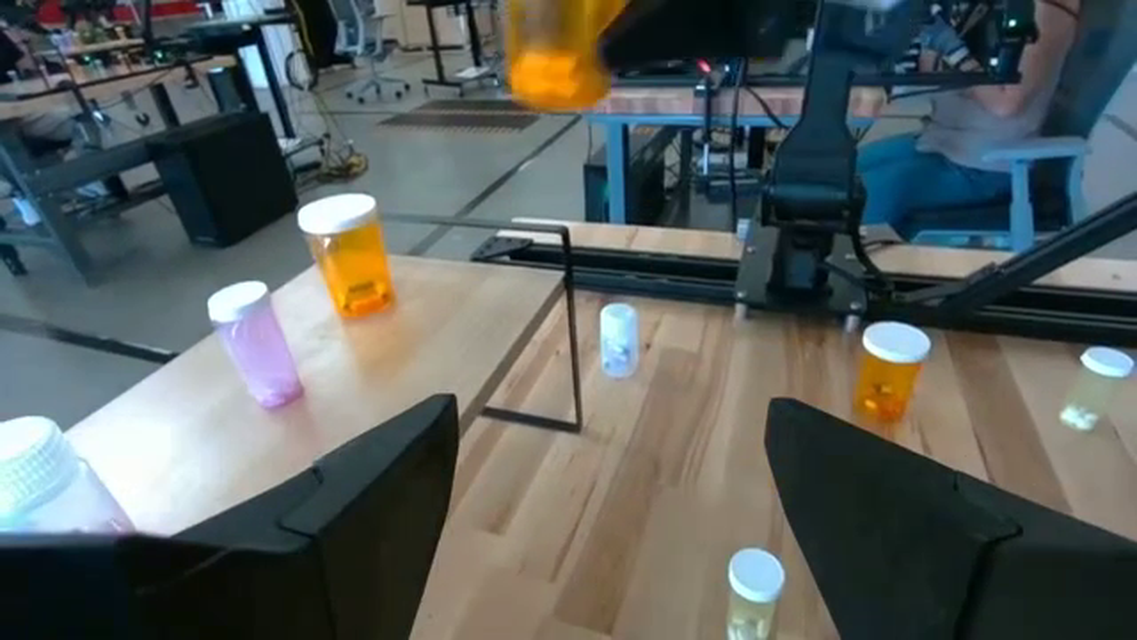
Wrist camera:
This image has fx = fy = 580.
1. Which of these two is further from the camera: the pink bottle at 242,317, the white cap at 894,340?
That's the white cap.
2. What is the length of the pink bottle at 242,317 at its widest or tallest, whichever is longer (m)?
I'd guess 0.065 metres.
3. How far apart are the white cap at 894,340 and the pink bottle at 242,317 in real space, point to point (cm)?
My estimate is 43.4 centimetres.
